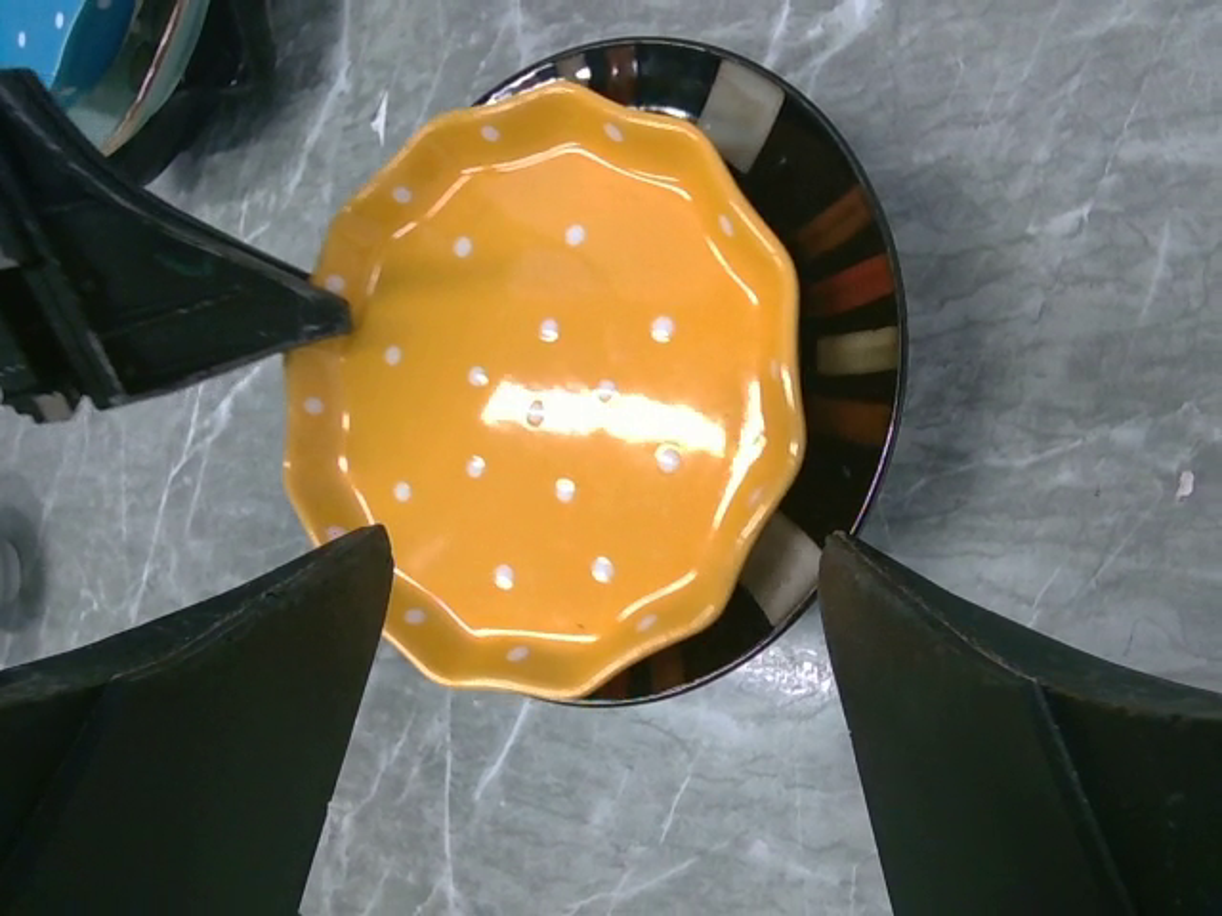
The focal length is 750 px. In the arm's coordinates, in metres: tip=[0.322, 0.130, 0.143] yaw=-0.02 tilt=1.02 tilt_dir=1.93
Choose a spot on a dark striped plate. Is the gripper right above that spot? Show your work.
Dark striped plate: pixel (795, 170)
Where the gripper would land: (740, 527)
Error right in the picture ~ 0.011 m
Error up in the picture ~ 0.104 m
Picture right, in the arm's axes = (cos(yaw), sin(yaw)) = (cos(-0.02), sin(-0.02)) = (1.000, -0.020)
Picture up, in the arm's axes = (-sin(yaw), cos(yaw)) = (0.020, 1.000)
Move = error right * picture right + error up * picture up = 0.011 * (1.000, -0.020) + 0.104 * (0.020, 1.000) = (0.013, 0.104) m
New position = tip + move = (0.322, 0.130) + (0.013, 0.104) = (0.335, 0.234) m
Length of the move = sqrt(0.013**2 + 0.104**2) = 0.105 m
Lined up (within 0.02 m)? 0.105 >= 0.02, so no
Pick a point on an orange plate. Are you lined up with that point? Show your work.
Orange plate: pixel (558, 395)
Where the gripper would land: (740, 527)
Error right in the picture ~ -0.068 m
Error up in the picture ~ 0.042 m
Picture right, in the arm's axes = (cos(yaw), sin(yaw)) = (cos(-0.02), sin(-0.02)) = (1.000, -0.020)
Picture up, in the arm's axes = (-sin(yaw), cos(yaw)) = (0.020, 1.000)
Move = error right * picture right + error up * picture up = -0.068 * (1.000, -0.020) + 0.042 * (0.020, 1.000) = (-0.067, 0.043) m
New position = tip + move = (0.322, 0.130) + (-0.067, 0.043) = (0.255, 0.173) m
Length of the move = sqrt((-0.067)**2 + 0.043**2) = 0.080 m
Lined up (within 0.02 m)? 0.080 >= 0.02, so no
